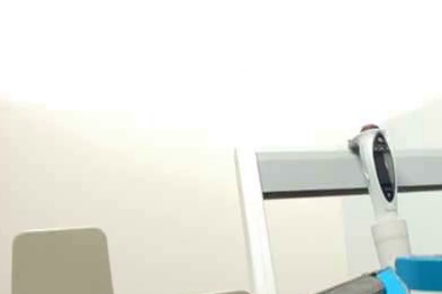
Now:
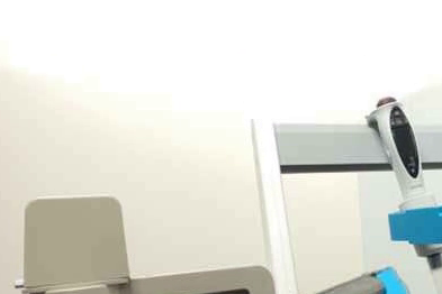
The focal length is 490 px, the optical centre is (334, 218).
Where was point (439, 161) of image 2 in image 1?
[412, 184]
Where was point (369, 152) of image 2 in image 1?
[349, 177]
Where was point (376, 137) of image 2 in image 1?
[357, 162]
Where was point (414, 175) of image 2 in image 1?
[390, 199]
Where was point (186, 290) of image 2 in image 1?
out of view
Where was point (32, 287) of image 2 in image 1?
out of view
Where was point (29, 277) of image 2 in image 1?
out of view
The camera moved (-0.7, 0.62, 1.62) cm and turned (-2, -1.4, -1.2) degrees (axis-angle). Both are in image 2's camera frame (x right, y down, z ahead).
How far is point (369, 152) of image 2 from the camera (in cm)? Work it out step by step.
Same point in image 1: (349, 177)
Lens distortion: small
With the camera's turn undone = (349, 177) rotated by (2, 1.4, 1.2) degrees = (362, 160)
Disparity in y = 160 - 152 = 8 px, too small to triangulate
Estimated depth ≈ 52.0 cm
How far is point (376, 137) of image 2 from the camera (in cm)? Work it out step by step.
Same point in image 1: (357, 162)
Lens distortion: small
With the camera's turn undone = (357, 162) rotated by (2, 1.4, 1.2) degrees = (371, 145)
Disparity in y = 145 - 137 = 8 px, too small to triangulate
Estimated depth ≈ 52.7 cm
